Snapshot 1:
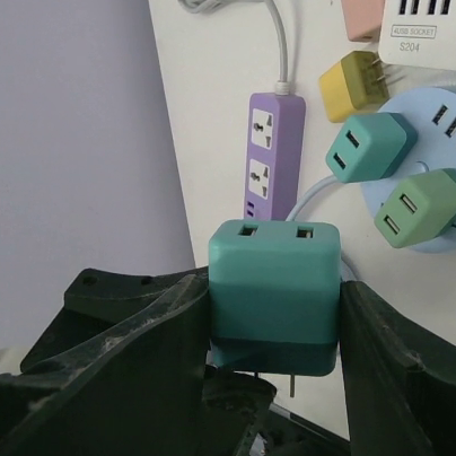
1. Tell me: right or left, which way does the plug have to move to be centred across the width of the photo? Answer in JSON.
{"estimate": "left"}
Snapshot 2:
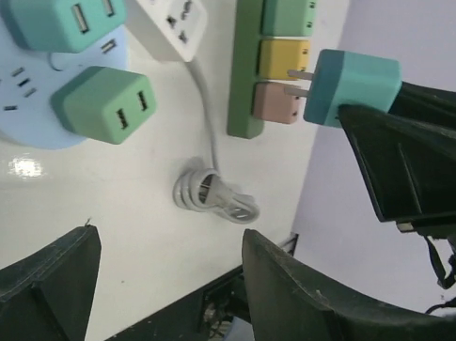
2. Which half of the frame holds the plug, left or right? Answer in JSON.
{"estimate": "left"}
